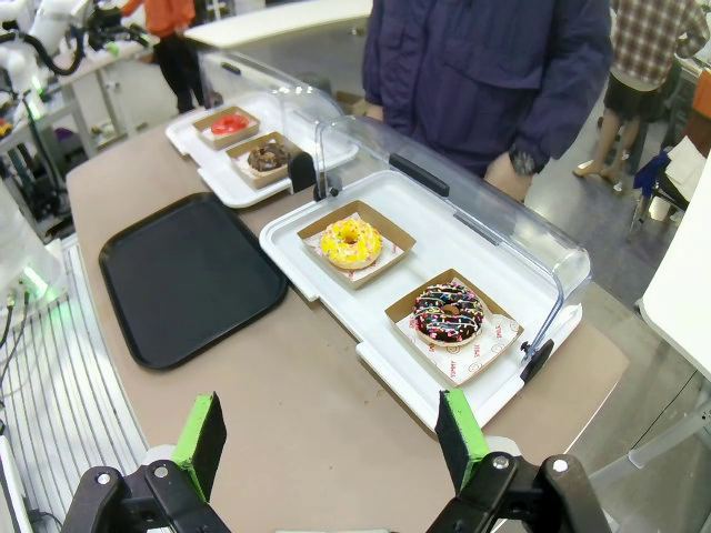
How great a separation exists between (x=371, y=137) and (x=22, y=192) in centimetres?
266.5

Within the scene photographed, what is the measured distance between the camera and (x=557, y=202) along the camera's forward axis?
2112 millimetres

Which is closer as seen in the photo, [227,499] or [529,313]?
[227,499]

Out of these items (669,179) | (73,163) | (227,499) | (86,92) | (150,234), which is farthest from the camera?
(86,92)

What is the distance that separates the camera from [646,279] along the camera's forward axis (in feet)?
5.57

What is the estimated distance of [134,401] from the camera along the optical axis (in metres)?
0.47

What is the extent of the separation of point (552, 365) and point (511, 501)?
0.47 m

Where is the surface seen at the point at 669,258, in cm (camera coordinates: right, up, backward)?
(61.6, 3.3, -61.7)

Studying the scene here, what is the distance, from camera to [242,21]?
1669mm

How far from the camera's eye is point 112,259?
65.1cm

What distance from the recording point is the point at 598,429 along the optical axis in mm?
1229

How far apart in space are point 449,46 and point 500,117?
16.7 cm

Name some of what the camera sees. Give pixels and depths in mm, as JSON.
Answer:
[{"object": "donut", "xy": [352, 243], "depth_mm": 621}, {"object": "tray", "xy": [189, 275], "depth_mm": 618}]

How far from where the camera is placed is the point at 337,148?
65.9 centimetres

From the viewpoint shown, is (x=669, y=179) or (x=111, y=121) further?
(x=111, y=121)

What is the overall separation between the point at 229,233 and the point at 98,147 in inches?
115.45

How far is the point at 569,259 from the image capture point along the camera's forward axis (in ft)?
1.32

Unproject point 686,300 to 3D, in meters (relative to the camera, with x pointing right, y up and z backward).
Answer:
(0.596, -0.046, -0.547)
